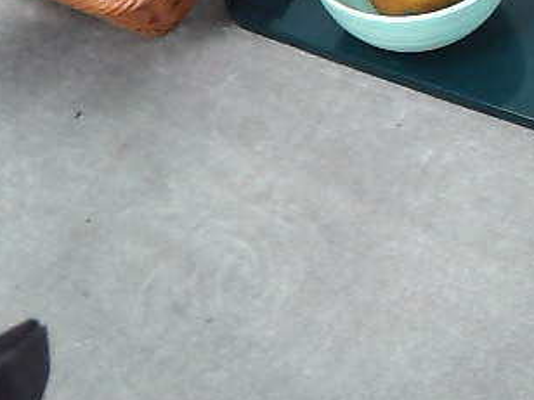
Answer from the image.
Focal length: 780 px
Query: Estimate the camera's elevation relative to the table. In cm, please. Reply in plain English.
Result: The camera is at 35.6 cm.
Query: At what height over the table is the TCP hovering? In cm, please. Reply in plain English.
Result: The drop is 23.8 cm.
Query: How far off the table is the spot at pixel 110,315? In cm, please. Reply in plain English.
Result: It's 0.0 cm up.
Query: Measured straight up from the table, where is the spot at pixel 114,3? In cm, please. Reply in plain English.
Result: Its height is 6.0 cm.
